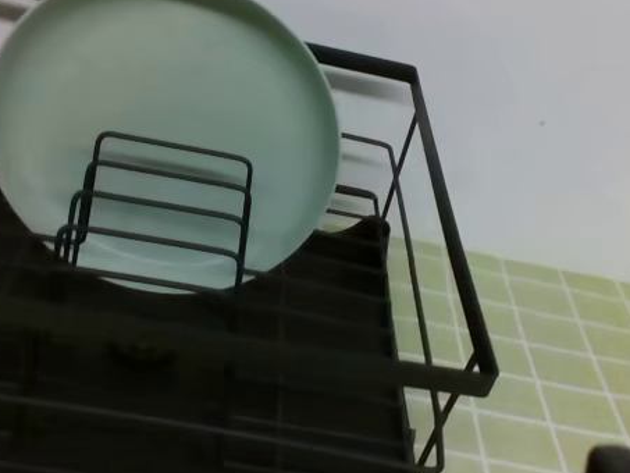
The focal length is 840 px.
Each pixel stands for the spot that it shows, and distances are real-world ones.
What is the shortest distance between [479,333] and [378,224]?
11.93 inches

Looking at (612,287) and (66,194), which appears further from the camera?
(612,287)

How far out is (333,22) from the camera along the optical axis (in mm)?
616

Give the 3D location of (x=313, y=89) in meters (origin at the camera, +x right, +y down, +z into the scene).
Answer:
(-0.001, -0.089, 0.519)

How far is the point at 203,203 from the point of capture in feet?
1.807

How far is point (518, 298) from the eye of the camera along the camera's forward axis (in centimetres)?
69.5

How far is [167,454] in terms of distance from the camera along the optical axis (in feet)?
1.435

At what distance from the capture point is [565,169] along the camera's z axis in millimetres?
697

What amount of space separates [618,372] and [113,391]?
38.4 cm

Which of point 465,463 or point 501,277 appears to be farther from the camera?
point 501,277

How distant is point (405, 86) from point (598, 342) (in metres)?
0.251

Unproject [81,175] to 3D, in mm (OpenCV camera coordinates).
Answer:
(-147, -38, 532)

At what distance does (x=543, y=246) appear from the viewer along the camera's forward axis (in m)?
0.744

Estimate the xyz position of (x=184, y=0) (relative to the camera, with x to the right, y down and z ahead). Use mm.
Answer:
(-75, -135, 496)

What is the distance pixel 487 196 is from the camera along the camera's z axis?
0.712m

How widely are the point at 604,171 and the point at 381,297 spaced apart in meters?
0.224

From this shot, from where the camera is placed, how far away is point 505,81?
25.53 inches

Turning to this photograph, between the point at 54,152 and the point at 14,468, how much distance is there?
204mm

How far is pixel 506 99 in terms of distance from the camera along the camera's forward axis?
658 millimetres

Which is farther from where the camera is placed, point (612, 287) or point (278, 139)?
point (612, 287)

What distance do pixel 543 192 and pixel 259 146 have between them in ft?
0.928
